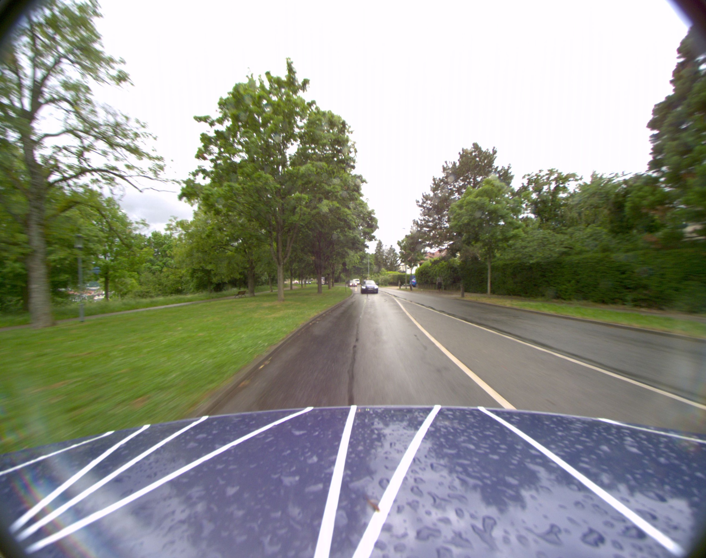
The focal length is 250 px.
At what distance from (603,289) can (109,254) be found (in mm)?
39189

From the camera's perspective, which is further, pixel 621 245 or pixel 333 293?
pixel 333 293

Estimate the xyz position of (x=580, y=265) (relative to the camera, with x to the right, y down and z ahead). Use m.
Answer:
(10.38, -0.75, 11.38)

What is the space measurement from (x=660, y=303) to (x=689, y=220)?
9.78ft

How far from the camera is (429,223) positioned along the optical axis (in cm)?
2211

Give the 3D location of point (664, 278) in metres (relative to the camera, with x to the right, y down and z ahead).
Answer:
(10.62, -0.10, 8.49)

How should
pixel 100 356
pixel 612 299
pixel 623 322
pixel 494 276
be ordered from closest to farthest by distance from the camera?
pixel 100 356
pixel 623 322
pixel 612 299
pixel 494 276

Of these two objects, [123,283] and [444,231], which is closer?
[444,231]

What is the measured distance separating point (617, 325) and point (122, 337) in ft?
46.3

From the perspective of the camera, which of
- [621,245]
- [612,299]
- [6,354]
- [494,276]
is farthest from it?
[494,276]

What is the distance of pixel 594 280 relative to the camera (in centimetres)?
1079

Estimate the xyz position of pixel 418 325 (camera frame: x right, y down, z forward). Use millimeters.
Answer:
(2200, 1506, 8497)

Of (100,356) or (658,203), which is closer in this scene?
(100,356)

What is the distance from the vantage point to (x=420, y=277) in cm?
3613

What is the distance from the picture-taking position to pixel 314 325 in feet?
29.5

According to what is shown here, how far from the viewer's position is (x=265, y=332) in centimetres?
709

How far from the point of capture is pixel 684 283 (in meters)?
8.09

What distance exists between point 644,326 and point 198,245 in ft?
88.1

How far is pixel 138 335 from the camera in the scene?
738cm

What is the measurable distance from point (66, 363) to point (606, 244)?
17871 millimetres

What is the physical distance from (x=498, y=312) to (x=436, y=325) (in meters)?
4.60

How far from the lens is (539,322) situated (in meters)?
8.63

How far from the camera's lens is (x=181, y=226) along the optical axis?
19543 mm
